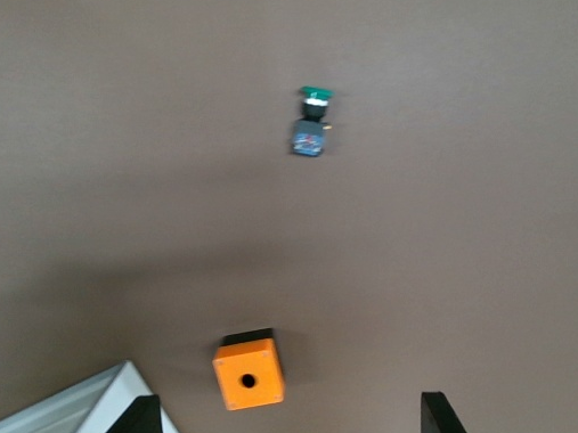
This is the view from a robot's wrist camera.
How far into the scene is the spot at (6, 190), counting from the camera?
0.594 m
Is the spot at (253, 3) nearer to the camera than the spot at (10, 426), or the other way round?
the spot at (253, 3)
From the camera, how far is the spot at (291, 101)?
0.545 m
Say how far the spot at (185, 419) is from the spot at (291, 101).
0.484 m
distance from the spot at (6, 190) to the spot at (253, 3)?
0.393 m
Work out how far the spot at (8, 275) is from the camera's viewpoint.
0.620 m
